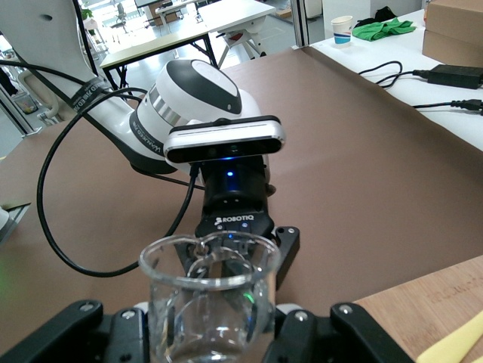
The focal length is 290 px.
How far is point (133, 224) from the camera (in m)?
0.56
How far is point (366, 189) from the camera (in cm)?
48.1
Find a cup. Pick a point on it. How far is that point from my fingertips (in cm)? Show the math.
Where the fingertips would meet: pixel (224, 289), depth: about 16.4 cm
Cup: pixel (212, 308), depth: about 11.7 cm
Ahead = object depth - fingertip depth = 11.7 - 16.4 = -4.7 cm
Right of the fingertips: about -0.2 cm
Down from the fingertips: about -0.9 cm
Distance = sqrt(ahead^2 + right^2 + down^2) = sqrt((-4.7)^2 + (-0.2)^2 + (-0.9)^2) = 4.8 cm
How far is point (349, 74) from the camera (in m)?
0.85
